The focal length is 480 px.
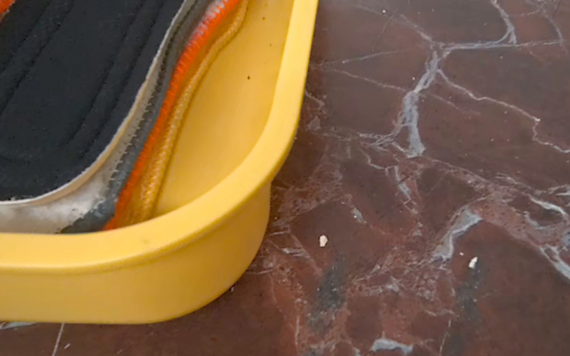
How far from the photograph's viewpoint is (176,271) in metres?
0.133

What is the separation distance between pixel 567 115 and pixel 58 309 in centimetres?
23.7

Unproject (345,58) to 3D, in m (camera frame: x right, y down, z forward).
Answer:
(0.034, -0.059, 0.257)

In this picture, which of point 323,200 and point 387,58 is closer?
point 323,200

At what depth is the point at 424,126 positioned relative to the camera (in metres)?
0.228

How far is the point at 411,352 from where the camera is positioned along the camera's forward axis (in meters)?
0.164

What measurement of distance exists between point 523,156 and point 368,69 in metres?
0.088

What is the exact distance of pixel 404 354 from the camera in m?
0.163

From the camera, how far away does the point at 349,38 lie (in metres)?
0.267

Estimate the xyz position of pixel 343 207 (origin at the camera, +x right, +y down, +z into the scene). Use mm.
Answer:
(25, 12, 200)

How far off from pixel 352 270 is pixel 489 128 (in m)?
0.103

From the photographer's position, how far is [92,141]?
175 millimetres

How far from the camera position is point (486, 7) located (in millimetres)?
287

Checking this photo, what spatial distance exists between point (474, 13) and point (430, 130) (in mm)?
102

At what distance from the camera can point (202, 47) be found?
23.3 cm

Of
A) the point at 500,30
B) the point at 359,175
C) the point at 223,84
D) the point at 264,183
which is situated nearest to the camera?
the point at 264,183

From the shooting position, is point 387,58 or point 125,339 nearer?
point 125,339

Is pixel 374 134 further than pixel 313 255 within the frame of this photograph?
Yes

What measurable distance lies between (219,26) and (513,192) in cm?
15.6

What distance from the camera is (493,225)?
0.639ft

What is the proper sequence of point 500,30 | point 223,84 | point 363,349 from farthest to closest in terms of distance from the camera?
point 500,30 → point 223,84 → point 363,349

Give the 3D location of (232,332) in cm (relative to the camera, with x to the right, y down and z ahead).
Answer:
(-1.8, 5.1, 17.1)

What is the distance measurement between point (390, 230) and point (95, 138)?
11.4 centimetres
